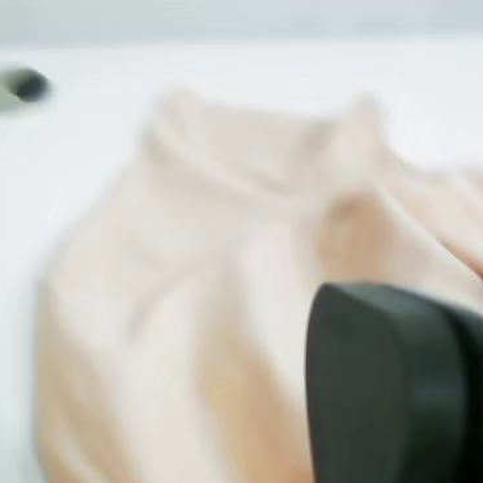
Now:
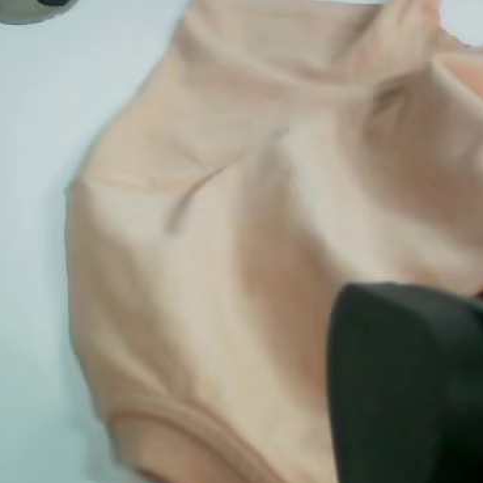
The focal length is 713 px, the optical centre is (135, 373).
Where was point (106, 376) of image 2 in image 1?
[64, 482]
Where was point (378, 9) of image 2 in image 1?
[333, 125]
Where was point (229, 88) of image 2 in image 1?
[192, 194]
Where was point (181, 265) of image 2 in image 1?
[138, 374]
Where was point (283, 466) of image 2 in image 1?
out of view
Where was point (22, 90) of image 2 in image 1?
out of view
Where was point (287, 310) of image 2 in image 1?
[237, 425]
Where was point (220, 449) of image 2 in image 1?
out of view
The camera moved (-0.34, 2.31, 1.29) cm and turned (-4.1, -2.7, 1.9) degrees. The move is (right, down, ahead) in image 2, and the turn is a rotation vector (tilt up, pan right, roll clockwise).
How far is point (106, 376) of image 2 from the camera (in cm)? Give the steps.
Match in image 1: (64, 482)
Lens distortion: small
With the camera's turn undone = (64, 482) rotated by (4.1, 2.7, -1.9) degrees = (101, 432)
Disparity in y = 432 - 376 = 56 px
Pixels from centre = 432 - 373 = 59 px
Depth = (focal length · move down - pixels from centre · move ahead) / disparity = (713 · 2.31 - 59 · 1.29) / 56 = (1647.03 - 76.11) / 56 = 1570.92 / 56 = 28.1 cm
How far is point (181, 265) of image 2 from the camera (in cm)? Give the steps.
Match in image 1: (138, 374)
Lens distortion: small
With the camera's turn undone = (138, 374) rotated by (4.1, 2.7, -1.9) degrees = (171, 322)
Disparity in y = 322 - 265 = 57 px
Pixels from centre = 322 - 373 = -51 px
Depth = (focal length · move down - pixels from centre · move ahead) / disparity = (713 · 2.31 - (-51) · 1.29) / 57 = (1647.03 - (-65.79)) / 57 = 1712.82 / 57 = 30.0 cm
